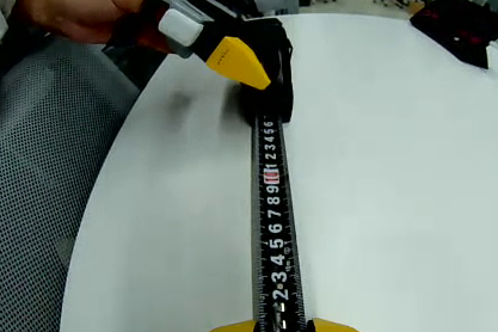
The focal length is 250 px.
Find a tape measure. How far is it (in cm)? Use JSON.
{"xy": [278, 302], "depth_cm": 11.4}
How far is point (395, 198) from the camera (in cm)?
16.4
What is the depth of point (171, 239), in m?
0.157
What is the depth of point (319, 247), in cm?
14.9
